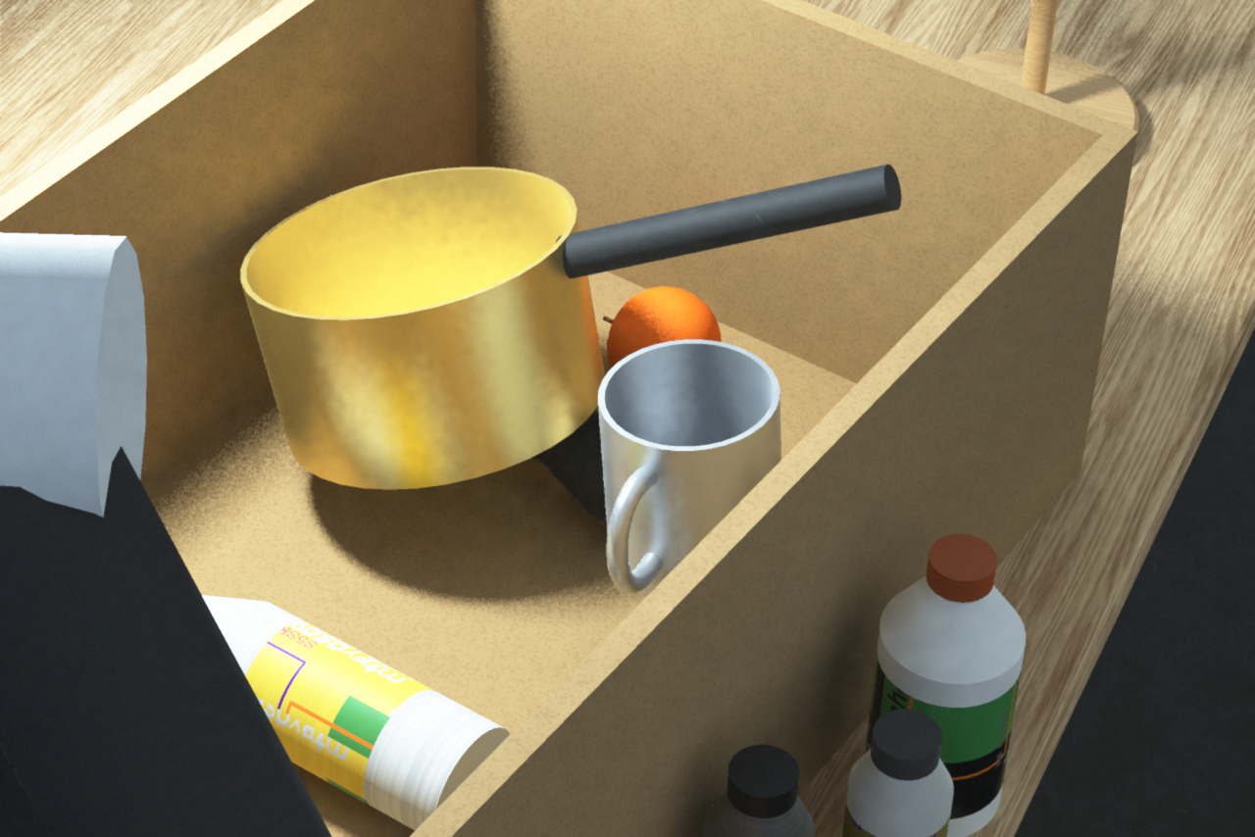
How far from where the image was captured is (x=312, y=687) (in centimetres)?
137.6

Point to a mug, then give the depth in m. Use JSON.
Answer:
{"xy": [674, 480], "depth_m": 1.373}

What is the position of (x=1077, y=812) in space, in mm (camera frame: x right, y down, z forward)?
(340, 299, 2280)

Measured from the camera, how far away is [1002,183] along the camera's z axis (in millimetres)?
1497

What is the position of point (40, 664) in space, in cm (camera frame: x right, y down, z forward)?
(-14.5, 6.1, 74.4)

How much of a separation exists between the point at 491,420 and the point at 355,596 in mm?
122

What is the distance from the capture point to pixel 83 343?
2.437 ft

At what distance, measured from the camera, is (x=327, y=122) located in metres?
1.569

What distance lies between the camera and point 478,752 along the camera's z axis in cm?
135.9

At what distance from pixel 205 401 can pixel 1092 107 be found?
1.920 feet

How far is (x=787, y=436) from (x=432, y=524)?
199mm

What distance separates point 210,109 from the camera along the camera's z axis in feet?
4.839

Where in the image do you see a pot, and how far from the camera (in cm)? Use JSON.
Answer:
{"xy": [482, 345], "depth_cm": 143.5}

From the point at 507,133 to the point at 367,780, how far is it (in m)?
0.463

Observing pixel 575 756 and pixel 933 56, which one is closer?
pixel 575 756

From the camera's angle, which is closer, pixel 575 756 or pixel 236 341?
pixel 575 756

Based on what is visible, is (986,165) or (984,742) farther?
(986,165)

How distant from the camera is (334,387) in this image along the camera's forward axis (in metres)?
1.448

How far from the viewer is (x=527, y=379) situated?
1456 mm
